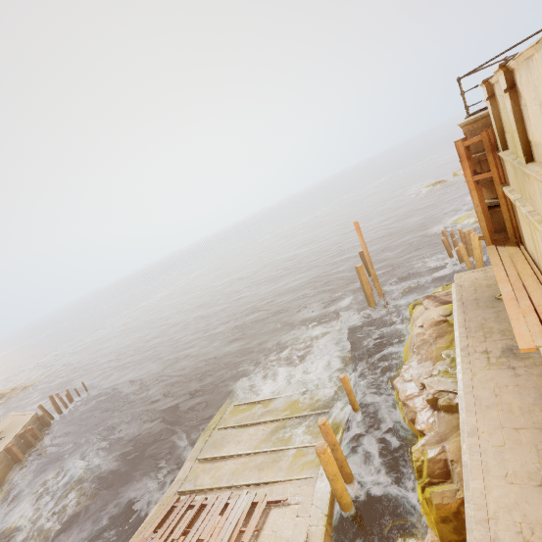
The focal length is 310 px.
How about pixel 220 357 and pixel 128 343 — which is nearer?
pixel 220 357

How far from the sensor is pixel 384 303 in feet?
64.5

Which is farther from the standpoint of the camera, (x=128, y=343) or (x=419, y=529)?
(x=128, y=343)

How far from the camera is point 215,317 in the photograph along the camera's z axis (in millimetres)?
37793

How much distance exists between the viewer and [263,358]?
70.6 ft

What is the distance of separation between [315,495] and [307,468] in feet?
3.74

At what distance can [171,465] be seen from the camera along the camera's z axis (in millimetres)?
15145

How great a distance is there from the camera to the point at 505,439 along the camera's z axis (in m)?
5.24

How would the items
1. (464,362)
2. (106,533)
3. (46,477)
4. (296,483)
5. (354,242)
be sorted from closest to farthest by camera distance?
1. (464,362)
2. (296,483)
3. (106,533)
4. (46,477)
5. (354,242)

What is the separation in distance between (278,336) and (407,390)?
1457 centimetres

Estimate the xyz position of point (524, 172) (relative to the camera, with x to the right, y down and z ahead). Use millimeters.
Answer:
(4161, -1608, 5052)

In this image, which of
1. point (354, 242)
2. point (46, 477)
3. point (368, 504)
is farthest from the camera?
point (354, 242)

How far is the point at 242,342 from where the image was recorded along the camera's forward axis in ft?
85.4

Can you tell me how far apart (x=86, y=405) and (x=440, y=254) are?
110ft

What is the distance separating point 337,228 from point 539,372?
51211mm

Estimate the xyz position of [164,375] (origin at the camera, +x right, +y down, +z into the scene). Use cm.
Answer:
(-921, 915, 2716)

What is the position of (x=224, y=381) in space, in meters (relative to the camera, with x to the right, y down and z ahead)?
(-3.06, 7.49, 20.88)

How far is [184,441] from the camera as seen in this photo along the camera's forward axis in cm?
1657

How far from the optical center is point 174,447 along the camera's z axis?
649 inches

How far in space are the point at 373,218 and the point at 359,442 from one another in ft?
143

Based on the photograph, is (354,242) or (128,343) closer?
(354,242)

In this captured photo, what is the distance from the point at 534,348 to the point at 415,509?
6.38 meters

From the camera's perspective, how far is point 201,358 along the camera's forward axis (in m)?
27.0
